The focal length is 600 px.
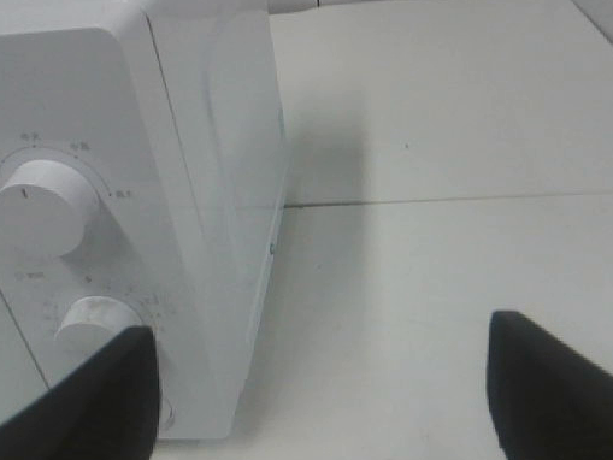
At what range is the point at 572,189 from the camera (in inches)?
20.21

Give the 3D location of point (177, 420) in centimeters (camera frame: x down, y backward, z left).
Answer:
(10.4, -33.8, 7.1)

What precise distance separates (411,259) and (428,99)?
0.898ft

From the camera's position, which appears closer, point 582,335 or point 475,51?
point 582,335

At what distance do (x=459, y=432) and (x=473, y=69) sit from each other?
0.506m

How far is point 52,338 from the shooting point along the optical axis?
307 mm

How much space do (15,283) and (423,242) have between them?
302 millimetres

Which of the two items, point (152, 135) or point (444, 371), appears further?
point (444, 371)

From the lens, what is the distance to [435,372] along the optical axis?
0.388m

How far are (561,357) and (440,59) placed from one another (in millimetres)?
710

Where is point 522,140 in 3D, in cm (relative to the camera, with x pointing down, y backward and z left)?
(-8.8, -58.7, -21.1)

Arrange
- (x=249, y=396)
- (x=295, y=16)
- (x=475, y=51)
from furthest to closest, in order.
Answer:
(x=295, y=16) → (x=475, y=51) → (x=249, y=396)

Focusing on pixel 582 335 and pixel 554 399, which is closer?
pixel 554 399

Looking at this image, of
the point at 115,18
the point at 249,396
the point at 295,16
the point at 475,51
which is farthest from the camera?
the point at 295,16

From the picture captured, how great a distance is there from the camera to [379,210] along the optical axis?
0.523 m

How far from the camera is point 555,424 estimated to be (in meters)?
0.097

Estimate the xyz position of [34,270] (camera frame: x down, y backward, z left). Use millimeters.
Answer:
(18, -283, 126)

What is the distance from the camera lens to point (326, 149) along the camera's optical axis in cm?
60.8

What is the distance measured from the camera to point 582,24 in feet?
2.709

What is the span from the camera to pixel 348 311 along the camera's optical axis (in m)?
0.437

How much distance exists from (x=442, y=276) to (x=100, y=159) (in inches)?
11.15

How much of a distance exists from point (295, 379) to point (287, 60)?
0.522 meters

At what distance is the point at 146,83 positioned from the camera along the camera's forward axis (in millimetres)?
239
